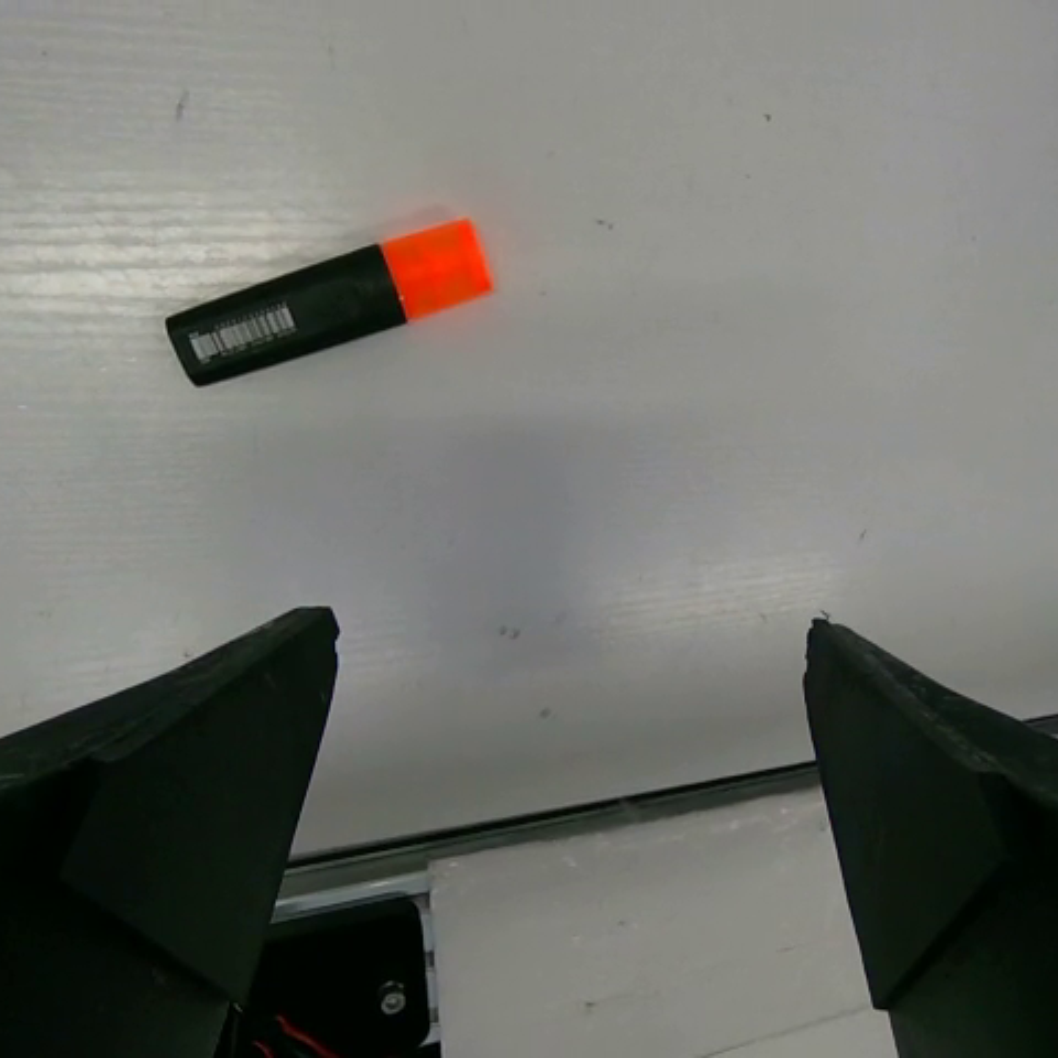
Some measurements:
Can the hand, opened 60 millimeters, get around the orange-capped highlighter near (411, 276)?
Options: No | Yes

Yes

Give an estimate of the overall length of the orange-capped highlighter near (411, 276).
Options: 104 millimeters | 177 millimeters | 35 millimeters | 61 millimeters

104 millimeters

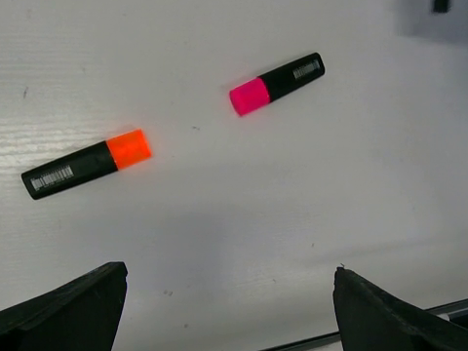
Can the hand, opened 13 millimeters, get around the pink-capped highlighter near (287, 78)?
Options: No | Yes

No

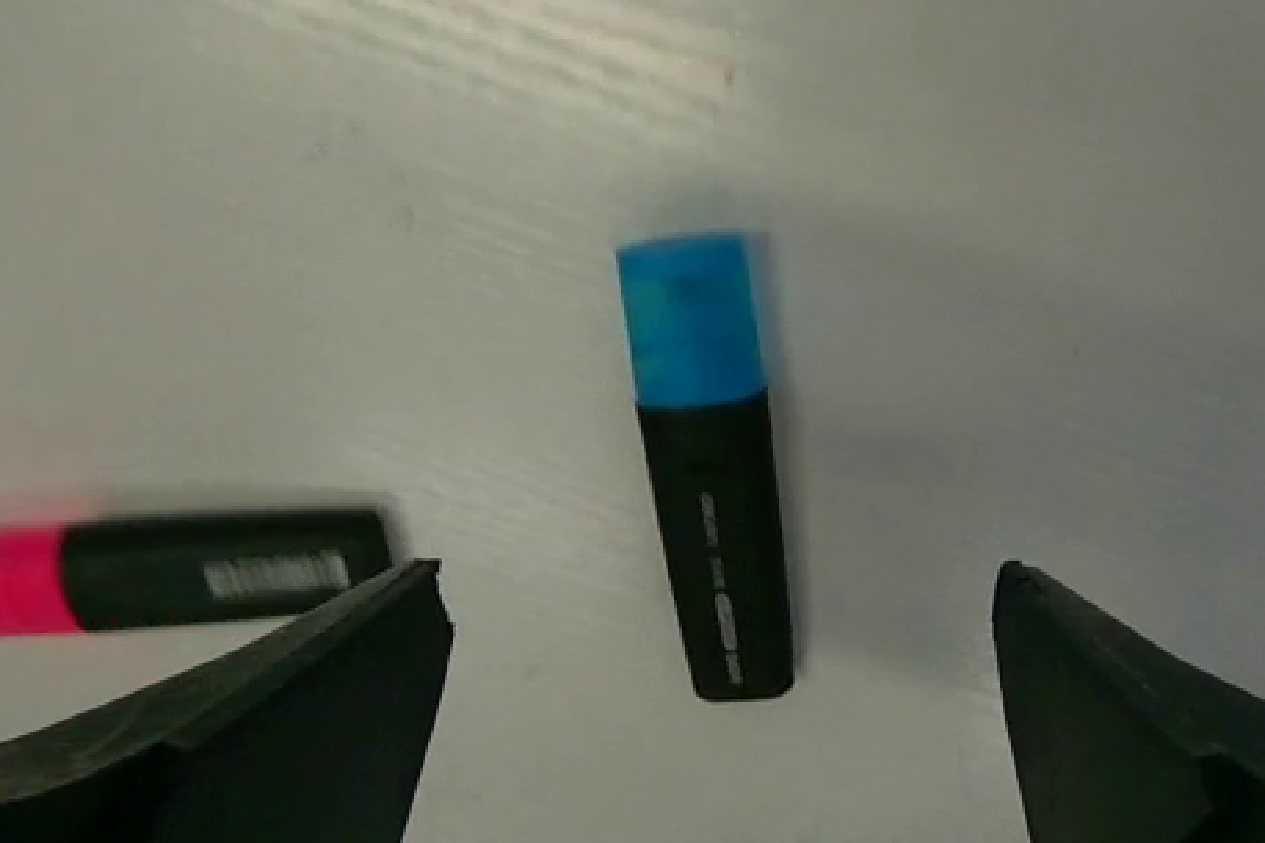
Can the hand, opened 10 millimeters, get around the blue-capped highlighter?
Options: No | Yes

No

